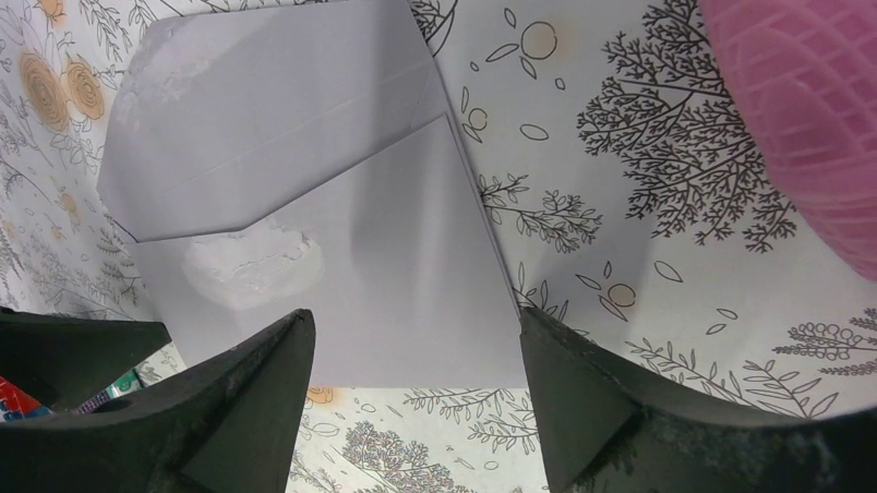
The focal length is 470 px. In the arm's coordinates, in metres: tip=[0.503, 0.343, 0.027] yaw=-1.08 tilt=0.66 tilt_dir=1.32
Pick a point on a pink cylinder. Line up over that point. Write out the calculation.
Pink cylinder: at (791, 39)
Going straight down, the gripper lands at: (444, 292)
Offset right in the image ≈ 0.075 m
Offset up in the image ≈ 0.080 m
Image right, in the arm's axes = (cos(yaw), sin(yaw)) = (cos(-1.08), sin(-1.08)) = (0.471, -0.882)
Image up, in the arm's axes = (-sin(yaw), cos(yaw)) = (0.882, 0.471)
Move = offset right × image right + offset up × image up = 0.075 × (0.471, -0.882) + 0.080 × (0.882, 0.471) = (0.106, -0.028) m
Target = tip + move = (0.503, 0.343) + (0.106, -0.028) = (0.609, 0.315) m
Distance to move = √(0.106² + (-0.028)²) = 0.110 m
Lined up before moving (within 0.02 m)? 0.110 ≥ 0.02, so no
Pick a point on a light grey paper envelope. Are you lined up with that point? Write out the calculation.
Light grey paper envelope: at (371, 252)
Going straight down, the gripper lands at: (444, 292)
Offset right in the image ≈ -0.029 m
Offset up in the image ≈ 0.009 m
Image right, in the arm's axes = (cos(yaw), sin(yaw)) = (cos(-1.08), sin(-1.08)) = (0.471, -0.882)
Image up, in the arm's axes = (-sin(yaw), cos(yaw)) = (0.882, 0.471)
Move = offset right × image right + offset up × image up = -0.029 × (0.471, -0.882) + 0.009 × (0.882, 0.471) = (-0.006, 0.030) m
Target = tip + move = (0.503, 0.343) + (-0.006, 0.030) = (0.497, 0.373) m
Distance to move = √((-0.006)² + 0.030²) = 0.031 m
Lined up (within 0.02 m)? 0.031 ≥ 0.02, so no
